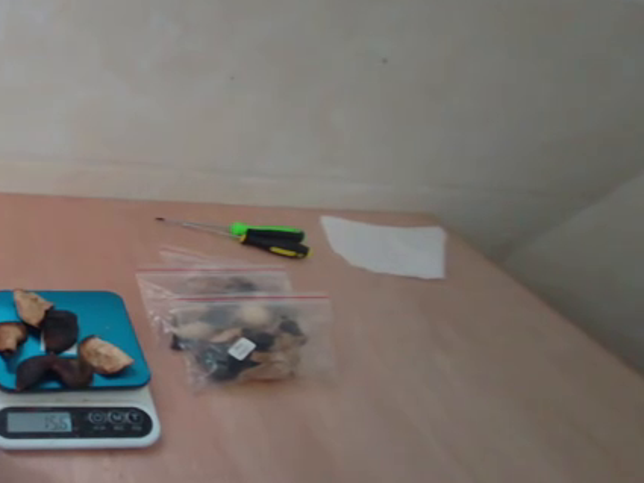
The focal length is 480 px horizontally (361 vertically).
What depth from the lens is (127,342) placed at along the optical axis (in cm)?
39.2

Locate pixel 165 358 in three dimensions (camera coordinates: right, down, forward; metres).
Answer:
(-0.119, 0.139, 0.429)

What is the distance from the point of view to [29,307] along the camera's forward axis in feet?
1.155

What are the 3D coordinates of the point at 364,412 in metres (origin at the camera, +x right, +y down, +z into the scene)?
(0.033, 0.197, 0.504)

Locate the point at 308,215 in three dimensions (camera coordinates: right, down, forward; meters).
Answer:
(-0.015, -0.051, 0.807)

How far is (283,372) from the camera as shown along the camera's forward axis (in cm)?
46.8

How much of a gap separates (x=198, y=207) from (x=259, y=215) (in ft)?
0.302

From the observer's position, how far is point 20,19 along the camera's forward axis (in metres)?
0.390

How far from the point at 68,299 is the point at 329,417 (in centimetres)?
25.7

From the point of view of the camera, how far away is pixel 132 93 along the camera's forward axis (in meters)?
0.521

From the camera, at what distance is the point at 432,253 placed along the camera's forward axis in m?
0.805

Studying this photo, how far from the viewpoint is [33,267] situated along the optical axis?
1.484 feet

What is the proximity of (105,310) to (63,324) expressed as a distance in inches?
2.04

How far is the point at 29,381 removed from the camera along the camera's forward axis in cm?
30.3

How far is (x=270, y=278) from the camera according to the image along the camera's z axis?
55.9 cm
